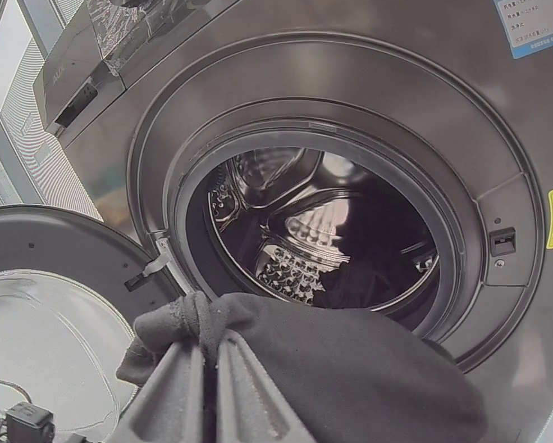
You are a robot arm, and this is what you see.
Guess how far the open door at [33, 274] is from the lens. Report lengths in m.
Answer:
Approx. 0.294 m.
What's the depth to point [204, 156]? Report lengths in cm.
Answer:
Approx. 27.5 cm.
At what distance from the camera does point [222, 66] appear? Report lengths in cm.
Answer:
Approx. 21.5 cm.
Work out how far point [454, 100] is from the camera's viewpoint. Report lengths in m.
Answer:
Approx. 0.177 m.
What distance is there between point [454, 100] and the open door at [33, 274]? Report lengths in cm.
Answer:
Approx. 47.0 cm.
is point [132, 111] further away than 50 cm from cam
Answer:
No.
